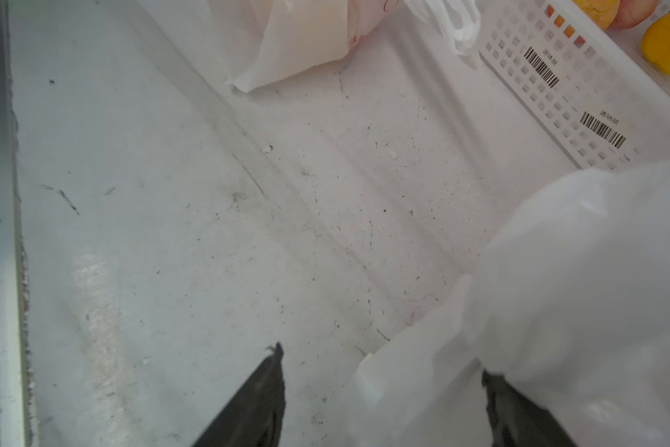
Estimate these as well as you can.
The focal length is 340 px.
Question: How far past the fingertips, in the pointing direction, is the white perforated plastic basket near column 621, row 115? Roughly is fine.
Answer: approximately 18 centimeters

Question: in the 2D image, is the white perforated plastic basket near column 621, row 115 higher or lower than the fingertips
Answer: higher

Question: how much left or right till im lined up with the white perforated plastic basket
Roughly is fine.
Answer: 17 centimeters right

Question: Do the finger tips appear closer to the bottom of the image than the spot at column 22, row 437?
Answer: no

